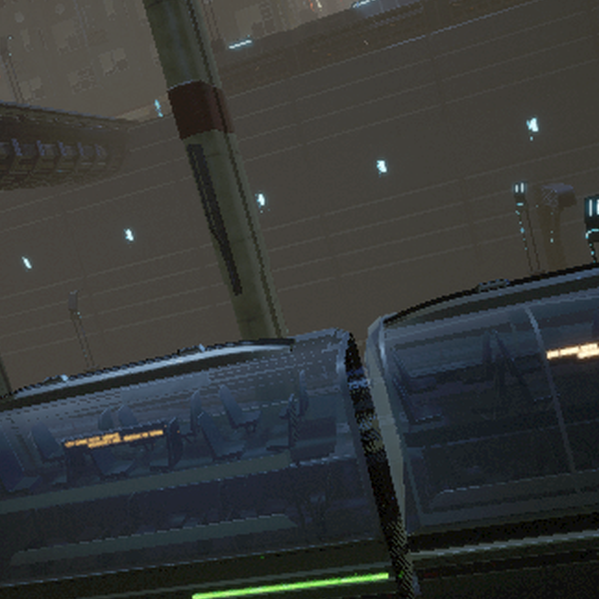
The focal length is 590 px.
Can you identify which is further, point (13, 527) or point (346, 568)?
point (13, 527)

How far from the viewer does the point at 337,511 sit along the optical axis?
454 inches

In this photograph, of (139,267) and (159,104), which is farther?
(159,104)

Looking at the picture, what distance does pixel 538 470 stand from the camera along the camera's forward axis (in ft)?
33.9

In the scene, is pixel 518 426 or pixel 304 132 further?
pixel 304 132

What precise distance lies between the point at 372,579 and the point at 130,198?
21.7 m

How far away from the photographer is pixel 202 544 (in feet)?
34.0

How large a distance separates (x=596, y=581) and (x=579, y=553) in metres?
0.51

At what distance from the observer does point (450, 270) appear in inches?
1017

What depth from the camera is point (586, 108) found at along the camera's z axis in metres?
23.5

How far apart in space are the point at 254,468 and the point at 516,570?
4.08 meters

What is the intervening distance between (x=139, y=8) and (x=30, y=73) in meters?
8.12

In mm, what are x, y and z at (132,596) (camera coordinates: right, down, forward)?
(-2819, 4912, 10092)

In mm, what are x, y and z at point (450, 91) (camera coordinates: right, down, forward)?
(6096, -8559, 23917)

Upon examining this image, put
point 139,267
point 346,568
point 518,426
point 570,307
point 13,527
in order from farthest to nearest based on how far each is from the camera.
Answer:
point 139,267 → point 13,527 → point 570,307 → point 346,568 → point 518,426

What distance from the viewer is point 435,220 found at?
82.7ft

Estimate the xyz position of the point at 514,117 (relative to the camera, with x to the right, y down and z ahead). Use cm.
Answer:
(870, -748, 2400)

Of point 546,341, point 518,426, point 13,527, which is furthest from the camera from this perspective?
point 546,341

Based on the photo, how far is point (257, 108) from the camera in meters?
25.2

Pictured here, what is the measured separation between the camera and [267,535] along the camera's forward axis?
11.3m

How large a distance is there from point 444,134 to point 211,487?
1803 centimetres

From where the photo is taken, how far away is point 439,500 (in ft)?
29.9

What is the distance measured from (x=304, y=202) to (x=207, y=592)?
18.6m
